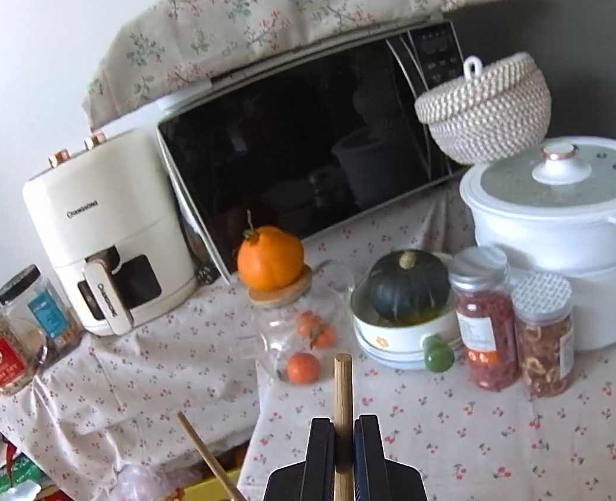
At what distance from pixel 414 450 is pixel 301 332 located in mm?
216

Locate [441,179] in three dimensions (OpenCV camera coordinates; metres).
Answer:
(0.208, -0.116, 0.664)

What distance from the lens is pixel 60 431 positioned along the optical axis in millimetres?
636

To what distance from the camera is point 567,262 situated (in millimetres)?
357

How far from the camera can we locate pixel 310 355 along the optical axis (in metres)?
0.549

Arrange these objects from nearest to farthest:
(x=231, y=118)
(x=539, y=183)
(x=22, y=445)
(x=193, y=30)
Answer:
(x=539, y=183) → (x=193, y=30) → (x=231, y=118) → (x=22, y=445)

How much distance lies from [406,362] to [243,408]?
1.181 feet

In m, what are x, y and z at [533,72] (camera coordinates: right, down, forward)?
(0.261, -0.223, 0.443)

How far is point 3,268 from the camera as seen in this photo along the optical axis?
2.684 feet

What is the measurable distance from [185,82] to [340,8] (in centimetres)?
22.6

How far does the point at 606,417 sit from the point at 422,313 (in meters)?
0.235

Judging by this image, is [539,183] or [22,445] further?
[22,445]

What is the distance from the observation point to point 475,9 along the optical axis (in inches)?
27.98

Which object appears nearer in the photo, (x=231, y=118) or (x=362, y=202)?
(x=231, y=118)

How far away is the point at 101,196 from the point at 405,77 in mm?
474

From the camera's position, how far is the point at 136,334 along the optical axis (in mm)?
660

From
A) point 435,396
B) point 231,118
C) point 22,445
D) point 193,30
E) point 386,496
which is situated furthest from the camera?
point 22,445

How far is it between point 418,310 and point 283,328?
0.546 ft

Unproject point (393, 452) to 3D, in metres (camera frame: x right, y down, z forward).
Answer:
(0.085, 0.204, 0.404)

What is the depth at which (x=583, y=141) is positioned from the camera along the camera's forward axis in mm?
463

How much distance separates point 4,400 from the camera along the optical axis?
2.007ft

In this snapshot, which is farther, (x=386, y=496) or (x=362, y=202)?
(x=362, y=202)

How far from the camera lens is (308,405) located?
1.667ft
